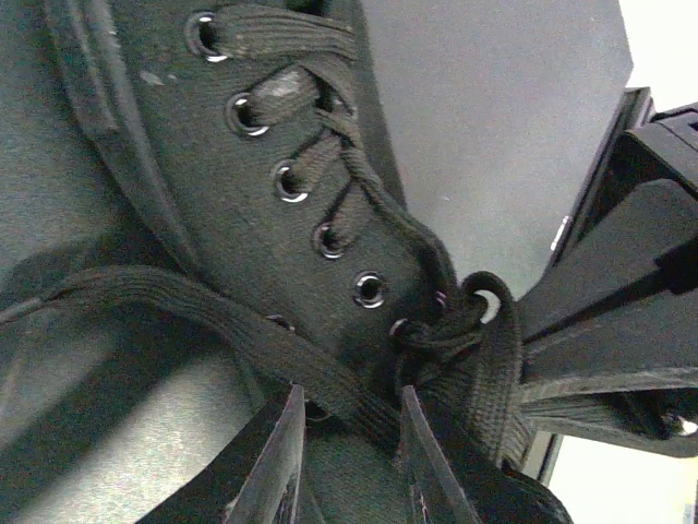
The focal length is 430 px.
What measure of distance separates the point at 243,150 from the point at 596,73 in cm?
42.6

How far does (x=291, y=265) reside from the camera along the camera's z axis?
0.097m

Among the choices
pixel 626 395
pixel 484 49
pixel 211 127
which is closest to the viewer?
pixel 211 127

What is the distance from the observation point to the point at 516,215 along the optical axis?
270 millimetres

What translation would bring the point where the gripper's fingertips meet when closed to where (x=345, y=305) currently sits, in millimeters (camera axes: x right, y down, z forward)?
(-2, -24, 7)

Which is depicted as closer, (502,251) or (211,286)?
(211,286)

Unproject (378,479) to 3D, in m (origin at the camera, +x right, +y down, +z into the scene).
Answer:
(0.007, 0.053, 0.105)

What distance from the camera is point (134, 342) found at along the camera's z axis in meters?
0.113

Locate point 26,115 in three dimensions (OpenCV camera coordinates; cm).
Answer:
(-7.6, -3.5, 9.9)

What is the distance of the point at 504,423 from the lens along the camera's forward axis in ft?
0.298

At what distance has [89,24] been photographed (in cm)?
8.3

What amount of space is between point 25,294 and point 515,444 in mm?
119

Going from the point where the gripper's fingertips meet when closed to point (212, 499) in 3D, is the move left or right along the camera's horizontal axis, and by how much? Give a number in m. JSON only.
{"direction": "left", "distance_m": 0.018}

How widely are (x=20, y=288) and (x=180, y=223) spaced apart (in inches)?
1.63

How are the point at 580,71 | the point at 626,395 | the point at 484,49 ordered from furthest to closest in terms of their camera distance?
1. the point at 580,71
2. the point at 484,49
3. the point at 626,395

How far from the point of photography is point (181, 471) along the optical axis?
4.74 inches

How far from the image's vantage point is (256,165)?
0.305 feet

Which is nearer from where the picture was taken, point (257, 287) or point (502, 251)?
point (257, 287)

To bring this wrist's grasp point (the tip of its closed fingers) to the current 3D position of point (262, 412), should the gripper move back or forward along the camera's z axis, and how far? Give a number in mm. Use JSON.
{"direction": "back", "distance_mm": 17}

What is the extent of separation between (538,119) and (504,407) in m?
0.267

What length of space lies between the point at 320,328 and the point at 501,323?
1.72 inches

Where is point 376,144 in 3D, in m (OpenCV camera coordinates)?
(0.008, -0.037, 0.132)

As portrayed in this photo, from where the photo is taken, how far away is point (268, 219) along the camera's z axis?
95 millimetres

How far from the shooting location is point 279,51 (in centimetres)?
9.1

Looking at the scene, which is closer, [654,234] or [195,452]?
[654,234]

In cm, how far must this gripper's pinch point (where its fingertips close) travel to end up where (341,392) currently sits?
0.5

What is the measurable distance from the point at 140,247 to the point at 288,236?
4.7 centimetres
